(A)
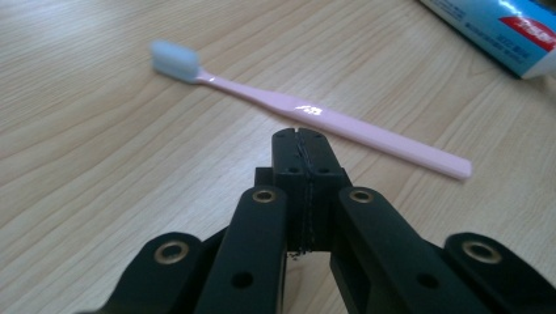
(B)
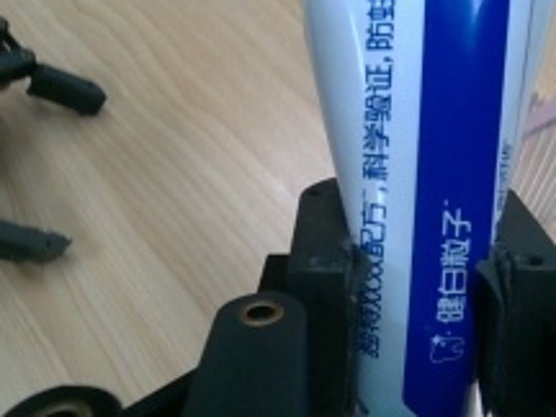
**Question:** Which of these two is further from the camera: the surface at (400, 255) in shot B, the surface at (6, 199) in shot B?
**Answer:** the surface at (6, 199) in shot B

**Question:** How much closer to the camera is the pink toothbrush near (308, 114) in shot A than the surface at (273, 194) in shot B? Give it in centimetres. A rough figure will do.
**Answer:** 15 centimeters

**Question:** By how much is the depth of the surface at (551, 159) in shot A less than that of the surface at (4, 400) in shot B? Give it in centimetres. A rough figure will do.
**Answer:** 11 centimeters

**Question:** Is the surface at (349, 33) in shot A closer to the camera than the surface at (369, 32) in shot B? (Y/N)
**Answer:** N

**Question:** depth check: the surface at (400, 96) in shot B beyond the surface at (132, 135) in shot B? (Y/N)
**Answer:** N

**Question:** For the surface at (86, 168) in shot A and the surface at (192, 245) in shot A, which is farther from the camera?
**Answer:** the surface at (86, 168) in shot A

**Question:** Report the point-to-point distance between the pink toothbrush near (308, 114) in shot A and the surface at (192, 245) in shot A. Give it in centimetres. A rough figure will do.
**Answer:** approx. 11 centimeters

